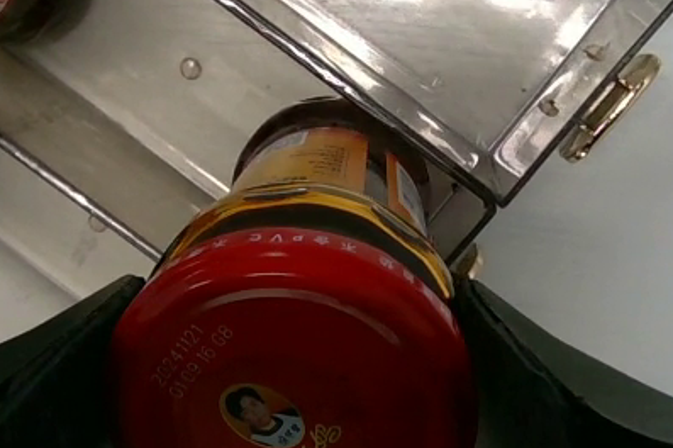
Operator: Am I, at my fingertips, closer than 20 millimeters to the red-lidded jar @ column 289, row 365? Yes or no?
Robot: no
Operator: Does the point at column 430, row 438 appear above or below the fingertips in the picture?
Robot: below
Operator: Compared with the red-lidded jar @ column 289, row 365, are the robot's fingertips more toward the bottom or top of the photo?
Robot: top
